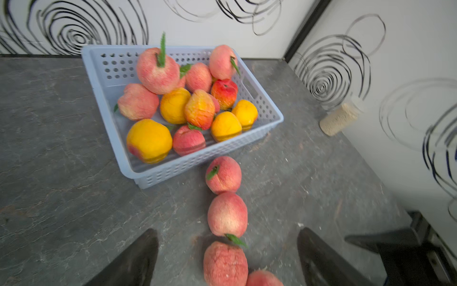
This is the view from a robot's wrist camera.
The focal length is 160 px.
left or right: which way should the basket at x=110, y=62 move to be centred horizontally in the shot?
Answer:
Right.
What lateral direction should the gripper take to approach the orange peach at x=138, y=102?
Answer:
Left.
In the image, should the basket at x=110, y=62 move up or down to reach the pink peach at x=224, y=257?
Answer:
Down.
From the pink peach at x=224, y=257, is the orange peach at x=138, y=102 down or up in the frame?
Answer:
Up.
The pink peach at x=224, y=257 is where the orange peach at x=138, y=102 has to end up. Which way does it move, left or right?
Answer:
Right.
